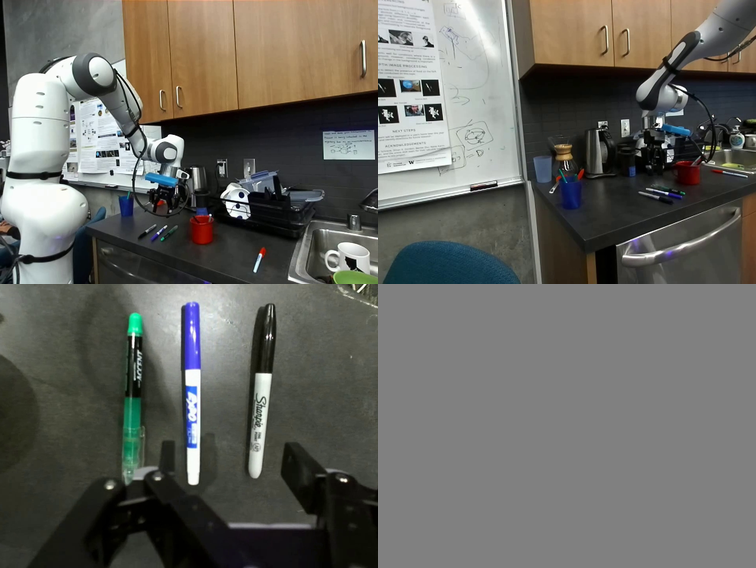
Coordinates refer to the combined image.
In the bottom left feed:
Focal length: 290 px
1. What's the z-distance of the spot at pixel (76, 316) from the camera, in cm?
approximately 19.2cm
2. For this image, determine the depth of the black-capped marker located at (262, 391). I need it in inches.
approximately 8.7in
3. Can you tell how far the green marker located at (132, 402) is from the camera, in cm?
approximately 20.1cm
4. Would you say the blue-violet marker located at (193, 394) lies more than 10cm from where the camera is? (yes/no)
yes
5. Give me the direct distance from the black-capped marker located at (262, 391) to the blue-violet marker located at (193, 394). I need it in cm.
approximately 5.5cm
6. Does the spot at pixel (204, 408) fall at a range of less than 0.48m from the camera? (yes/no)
yes
